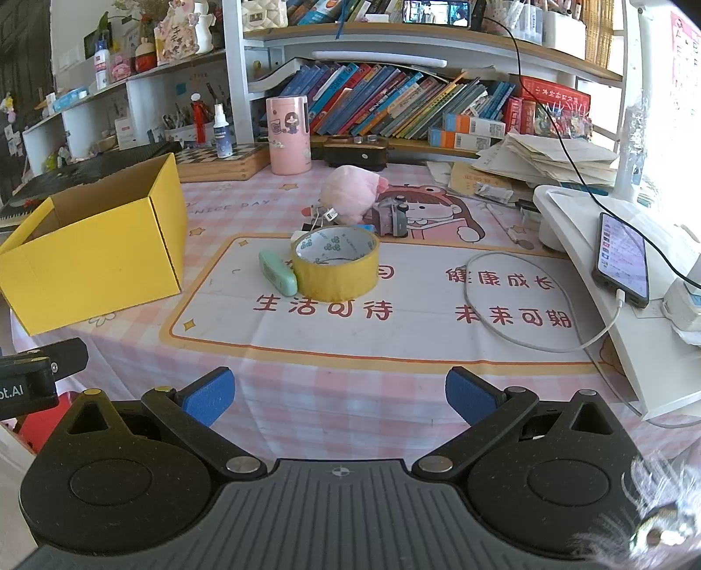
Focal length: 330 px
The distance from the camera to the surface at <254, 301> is 0.33 metres.
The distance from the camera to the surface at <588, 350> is 0.25 metres.
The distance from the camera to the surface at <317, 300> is 0.33 metres.
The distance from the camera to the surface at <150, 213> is 0.27 metres.
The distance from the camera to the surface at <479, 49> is 0.59 metres.
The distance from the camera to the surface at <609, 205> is 0.35 metres.
